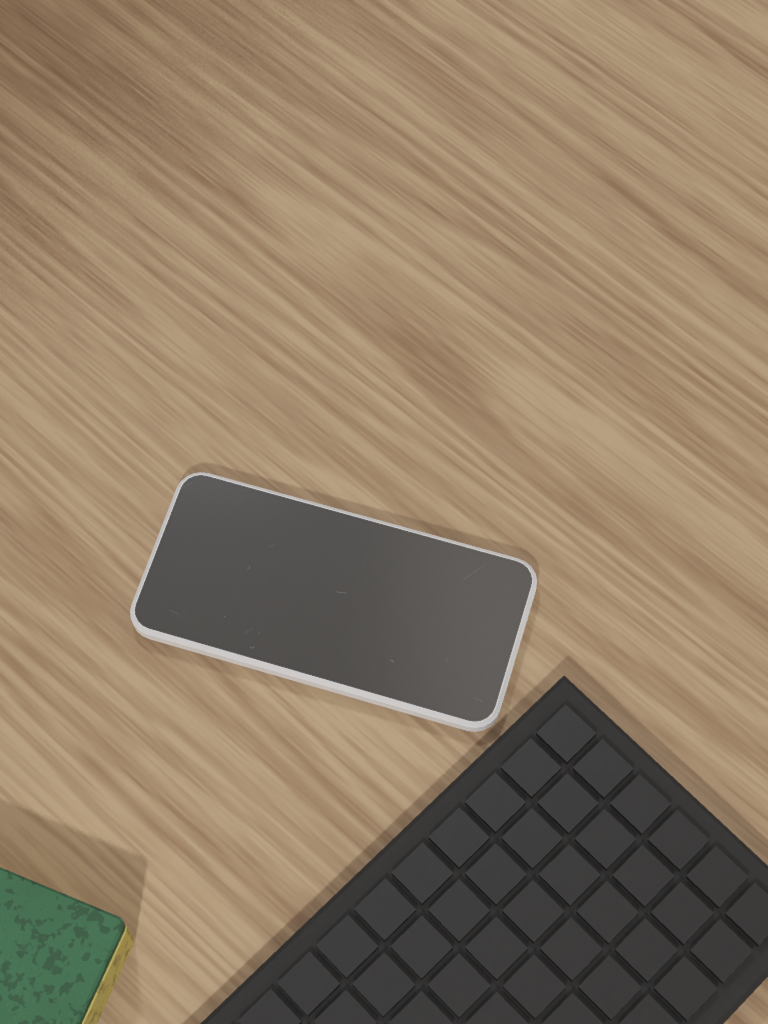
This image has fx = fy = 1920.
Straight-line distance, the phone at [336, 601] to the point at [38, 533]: 12.6 cm.
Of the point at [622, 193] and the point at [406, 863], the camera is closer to the point at [406, 863].
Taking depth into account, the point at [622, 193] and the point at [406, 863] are 31.5 cm apart.
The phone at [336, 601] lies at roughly 75.6 cm from the camera.
